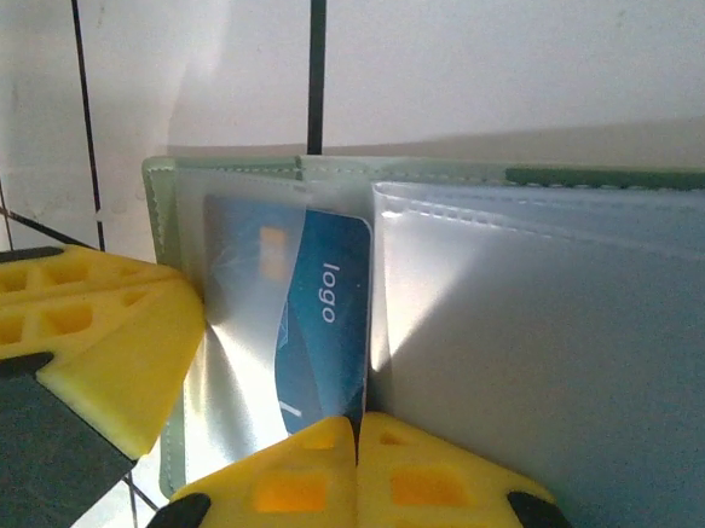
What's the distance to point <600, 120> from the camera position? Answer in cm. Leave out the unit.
6.3
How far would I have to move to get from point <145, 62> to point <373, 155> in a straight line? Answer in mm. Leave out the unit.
78
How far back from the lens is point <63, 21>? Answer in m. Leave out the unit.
0.148
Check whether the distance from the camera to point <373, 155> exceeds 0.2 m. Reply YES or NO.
NO.
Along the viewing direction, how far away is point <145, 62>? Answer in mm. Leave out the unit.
125
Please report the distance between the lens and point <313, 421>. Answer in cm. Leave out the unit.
9.7
